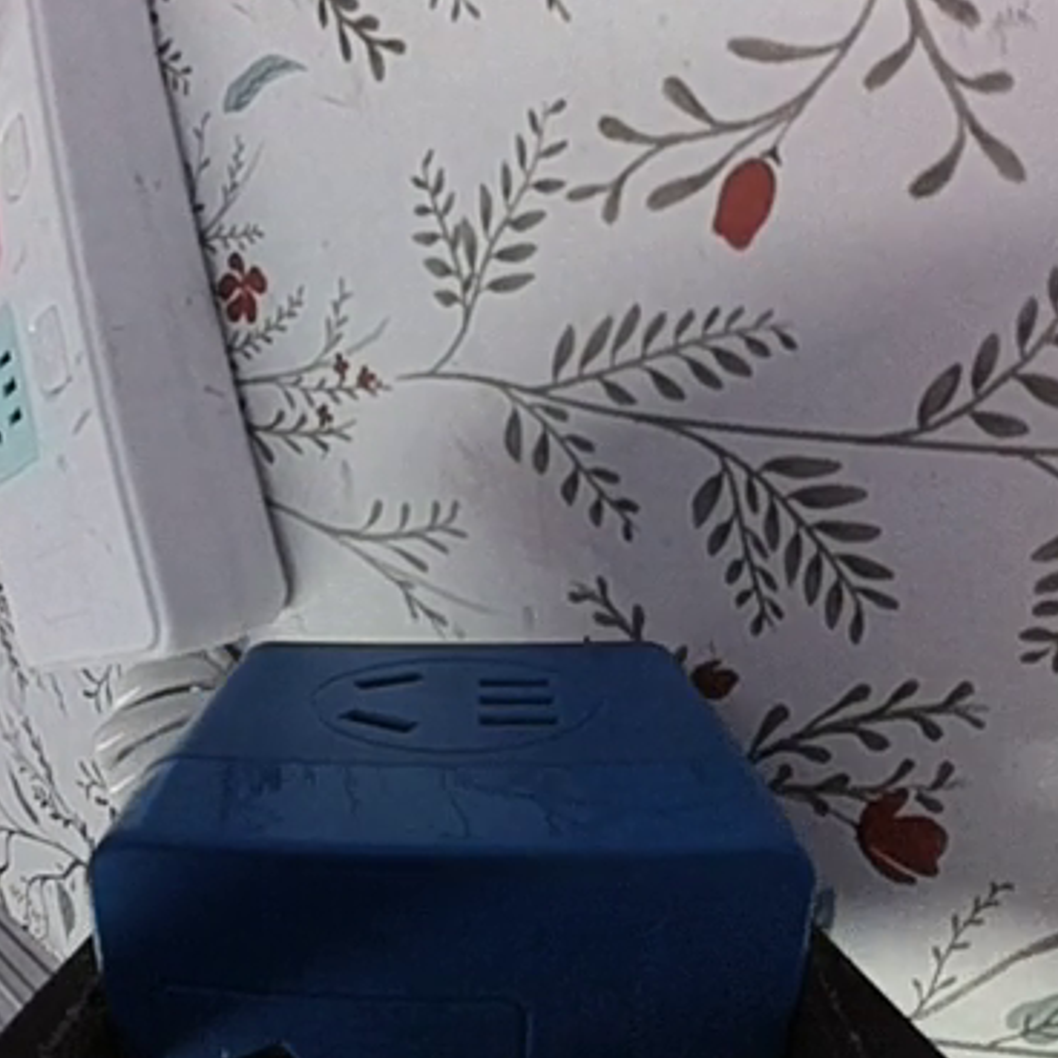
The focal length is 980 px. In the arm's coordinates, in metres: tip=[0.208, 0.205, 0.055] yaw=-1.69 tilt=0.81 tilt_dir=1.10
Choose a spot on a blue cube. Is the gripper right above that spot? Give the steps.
Blue cube: at (452, 872)
Spot straight below the gripper: (452, 966)
Offset right in the picture ≈ 0.011 m
Offset up in the picture ≈ 0.024 m
Picture right, in the arm's axes = (cos(yaw), sin(yaw)) = (cos(-1.69), sin(-1.69)) = (-0.119, -0.993)
Picture up, in the arm's axes = (-sin(yaw), cos(yaw)) = (0.993, -0.119)
Move = offset right · picture right + offset up · picture up = 0.011 · (-0.119, -0.993) + 0.024 · (0.993, -0.119) = (0.023, -0.014) m
Goal = tip + move = (0.208, 0.205) + (0.023, -0.014) = (0.231, 0.191) m
Length of the move = √(0.023² + (-0.014)²) = 0.027 m
Lined up (within 0.02 m)? 0.027 ≥ 0.02, so no
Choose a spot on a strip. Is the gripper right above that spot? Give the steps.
Strip: at (104, 326)
Spot straight below the gripper: (452, 966)
Offset right in the picture ≈ -0.101 m
Offset up in the picture ≈ 0.064 m
Picture right, in the arm's axes = (cos(yaw), sin(yaw)) = (cos(-1.69), sin(-1.69)) = (-0.119, -0.993)
Picture up, in the arm's axes = (-sin(yaw), cos(yaw)) = (0.993, -0.119)
Move = offset right · picture right + offset up · picture up = -0.101 · (-0.119, -0.993) + 0.064 · (0.993, -0.119) = (0.076, 0.093) m
Goal = tip + move = (0.208, 0.205) + (0.076, 0.093) = (0.284, 0.298) m
Length of the move = √(0.076² + 0.093²) = 0.120 m
Lined up (within 0.02 m)? 0.120 ≥ 0.02, so no
